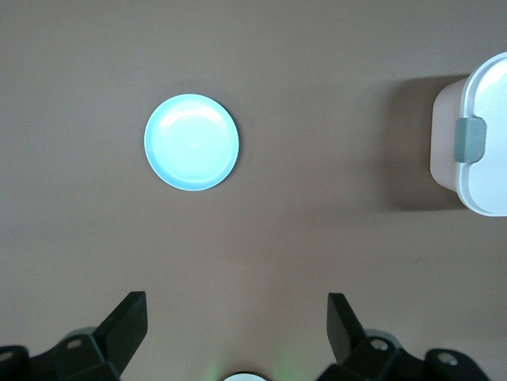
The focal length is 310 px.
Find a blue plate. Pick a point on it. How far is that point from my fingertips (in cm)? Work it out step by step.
Where the fingertips would meet: pixel (236, 310), depth ≈ 16.4 cm
Blue plate: pixel (191, 135), depth ≈ 60.4 cm
Forward = object depth - fingertip depth = 60.4 - 16.4 = 44.0 cm
Right of the fingertips ≈ -11.7 cm
Down from the fingertips ≈ -17.7 cm
Straight-line distance = √(forward² + right² + down²) = √(44.0² + (-11.7)² + (-17.7)²) = 48.8 cm
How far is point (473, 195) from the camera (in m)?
0.456
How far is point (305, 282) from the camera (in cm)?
66.3
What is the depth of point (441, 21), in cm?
55.0
